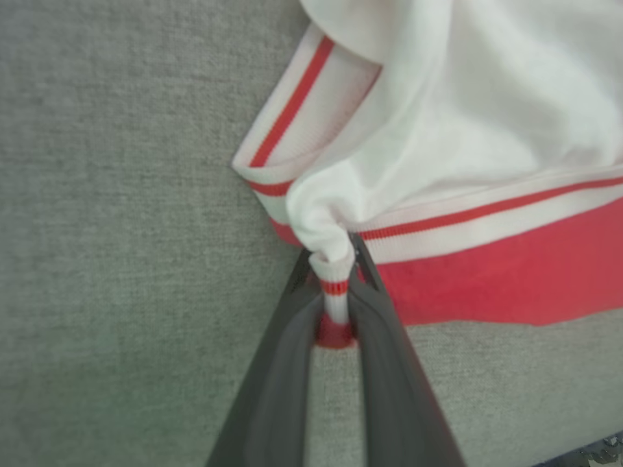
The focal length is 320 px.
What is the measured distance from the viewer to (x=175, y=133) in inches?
3.04

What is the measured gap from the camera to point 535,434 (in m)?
0.145

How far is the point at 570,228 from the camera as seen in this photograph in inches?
4.38

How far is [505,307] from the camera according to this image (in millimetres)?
116

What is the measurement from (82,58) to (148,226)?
0.133 feet

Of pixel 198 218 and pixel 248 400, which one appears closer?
pixel 248 400

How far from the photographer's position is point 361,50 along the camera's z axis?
7.8 cm

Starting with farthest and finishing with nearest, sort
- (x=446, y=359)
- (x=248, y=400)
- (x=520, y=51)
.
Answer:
1. (x=446, y=359)
2. (x=520, y=51)
3. (x=248, y=400)

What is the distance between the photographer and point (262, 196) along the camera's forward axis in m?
0.084

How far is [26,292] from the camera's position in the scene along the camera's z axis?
0.078m

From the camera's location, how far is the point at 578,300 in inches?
4.94

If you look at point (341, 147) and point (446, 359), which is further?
point (446, 359)

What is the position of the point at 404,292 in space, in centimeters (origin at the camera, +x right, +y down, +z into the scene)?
(3.1, 1.9, 10.3)

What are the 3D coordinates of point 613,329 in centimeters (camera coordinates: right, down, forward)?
(14.1, 4.5, 13.9)

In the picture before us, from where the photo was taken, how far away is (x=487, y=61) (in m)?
0.080

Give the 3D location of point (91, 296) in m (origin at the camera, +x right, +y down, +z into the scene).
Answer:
(-0.056, 0.016, 0.081)

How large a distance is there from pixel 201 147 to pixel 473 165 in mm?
75

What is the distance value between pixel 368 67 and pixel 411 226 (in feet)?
0.156

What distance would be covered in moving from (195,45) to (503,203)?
101 millimetres

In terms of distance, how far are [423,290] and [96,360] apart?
98 mm

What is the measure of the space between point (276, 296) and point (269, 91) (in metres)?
0.057

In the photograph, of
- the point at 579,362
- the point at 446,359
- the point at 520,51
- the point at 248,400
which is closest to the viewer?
the point at 248,400

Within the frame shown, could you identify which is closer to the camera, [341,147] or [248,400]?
[248,400]
